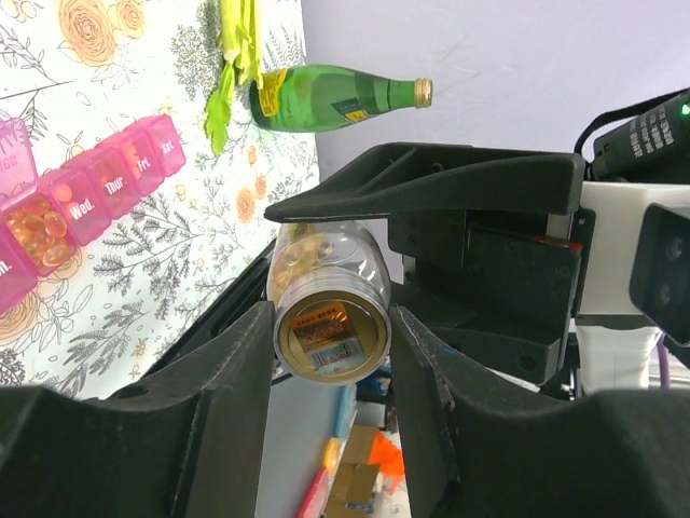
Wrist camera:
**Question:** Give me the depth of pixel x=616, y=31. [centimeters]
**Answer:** about 51.0 centimetres

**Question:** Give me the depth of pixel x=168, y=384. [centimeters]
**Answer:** about 7.7 centimetres

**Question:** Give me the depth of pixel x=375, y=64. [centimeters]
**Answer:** about 60.3 centimetres

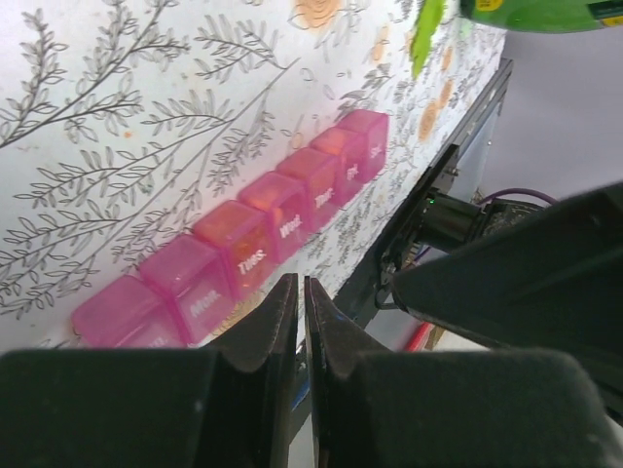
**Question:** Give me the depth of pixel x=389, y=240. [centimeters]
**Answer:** about 39.5 centimetres

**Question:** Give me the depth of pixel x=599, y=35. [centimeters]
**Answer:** about 46.8 centimetres

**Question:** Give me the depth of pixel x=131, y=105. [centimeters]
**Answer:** about 12.5 centimetres

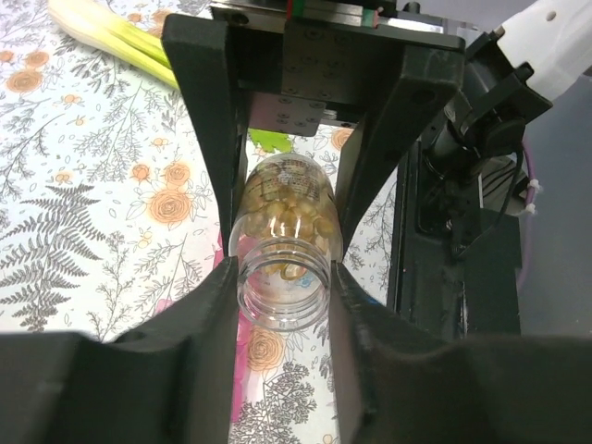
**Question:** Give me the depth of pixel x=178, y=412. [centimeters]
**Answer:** about 6.4 centimetres

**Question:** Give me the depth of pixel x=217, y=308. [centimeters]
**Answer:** about 9.4 centimetres

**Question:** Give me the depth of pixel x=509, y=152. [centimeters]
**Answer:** about 34.4 centimetres

